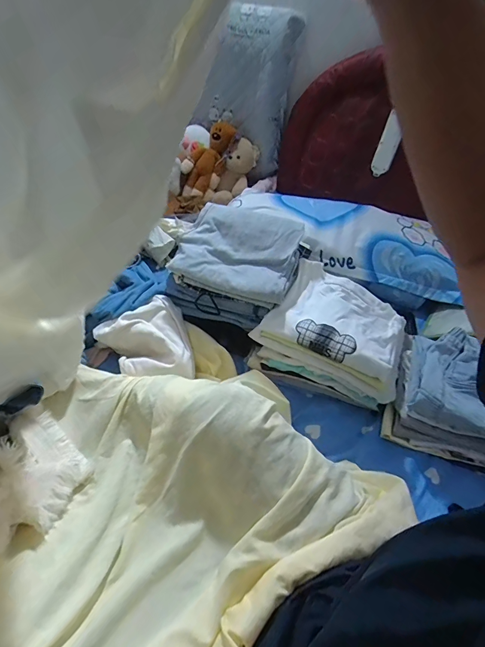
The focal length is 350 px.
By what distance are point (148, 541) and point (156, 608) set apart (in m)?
0.087

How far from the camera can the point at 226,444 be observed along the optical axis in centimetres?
49.9

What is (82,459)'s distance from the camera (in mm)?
553

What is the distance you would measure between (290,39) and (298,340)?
1.017 metres

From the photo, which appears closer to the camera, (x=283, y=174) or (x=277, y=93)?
(x=277, y=93)

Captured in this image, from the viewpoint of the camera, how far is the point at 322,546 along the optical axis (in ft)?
1.381

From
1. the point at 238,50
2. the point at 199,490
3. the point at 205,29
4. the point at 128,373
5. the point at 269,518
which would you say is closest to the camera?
the point at 205,29

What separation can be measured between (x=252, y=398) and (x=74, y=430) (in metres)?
0.328

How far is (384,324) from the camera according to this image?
0.736m

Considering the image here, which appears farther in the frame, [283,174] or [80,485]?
[283,174]

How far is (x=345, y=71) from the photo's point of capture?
1010mm

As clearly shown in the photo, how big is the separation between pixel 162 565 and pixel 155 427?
189mm

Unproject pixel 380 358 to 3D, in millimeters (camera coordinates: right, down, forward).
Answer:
(260, 66, 648)

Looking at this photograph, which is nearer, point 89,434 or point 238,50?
point 89,434

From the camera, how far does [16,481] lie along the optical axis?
1.451 ft

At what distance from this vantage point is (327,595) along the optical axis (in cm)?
38.2

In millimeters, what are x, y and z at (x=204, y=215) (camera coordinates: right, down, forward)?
(-88, -249, 799)

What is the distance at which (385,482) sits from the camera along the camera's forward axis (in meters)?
0.604

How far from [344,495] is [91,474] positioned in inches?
15.32

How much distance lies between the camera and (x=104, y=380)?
0.661 meters

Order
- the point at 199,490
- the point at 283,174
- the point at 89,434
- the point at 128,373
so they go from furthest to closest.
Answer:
the point at 283,174 → the point at 128,373 → the point at 89,434 → the point at 199,490

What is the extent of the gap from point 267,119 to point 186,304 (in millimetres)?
856

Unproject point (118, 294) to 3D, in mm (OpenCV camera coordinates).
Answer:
(-277, -66, 773)
